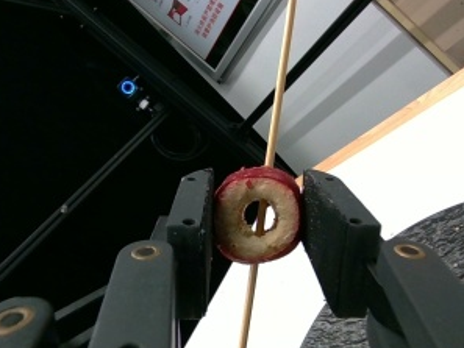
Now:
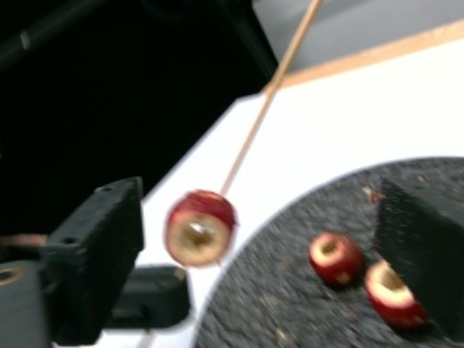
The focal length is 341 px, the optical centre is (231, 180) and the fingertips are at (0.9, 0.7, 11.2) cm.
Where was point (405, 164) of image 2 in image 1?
[436, 220]
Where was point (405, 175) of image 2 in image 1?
[439, 230]
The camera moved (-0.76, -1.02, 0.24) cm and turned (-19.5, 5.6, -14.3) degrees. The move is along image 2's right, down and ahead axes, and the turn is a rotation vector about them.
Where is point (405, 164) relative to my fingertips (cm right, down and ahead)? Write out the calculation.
In image 1: (436, 220)
Lens distortion: small
With the camera's turn undone = (436, 220) rotated by (19.5, -5.6, 14.3) degrees = (391, 148)
Disparity in y = 148 − 164 = -16 px
Pixels from centre = 148 − 180 = -32 px
Depth = (focal length × move down − pixels from centre × move ahead) ÷ disparity = (341 × (-1.02) − (-32) × 0.24) ÷ (-16) = (-347.82 − (-7.68)) ÷ (-16) = -340.14 ÷ (-16) = 21.3 cm
Right of the camera = (x − centre x) × depth ÷ focal length = (405 − 231) × 21.3 ÷ 341 = 10.9 cm
Down from the camera = (y − centre y) × depth ÷ focal length = (164 − 180) × 21.3 ÷ 341 = -1.0 cm
From the fingertips = (right, down, depth) − fingertips = (10.9, -1.0, 21.3) − (0.9, 0.7, 11.2) = (10.0, -1.7, 10.1) cm
Is that point where the fingertips would close? no
